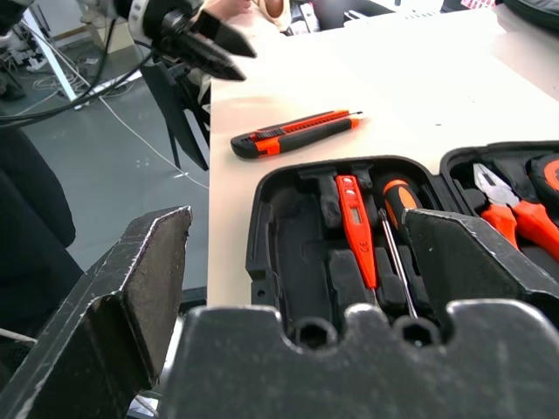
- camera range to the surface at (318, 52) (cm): 54.3
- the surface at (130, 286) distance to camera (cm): 6.0
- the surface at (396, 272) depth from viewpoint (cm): 22.5
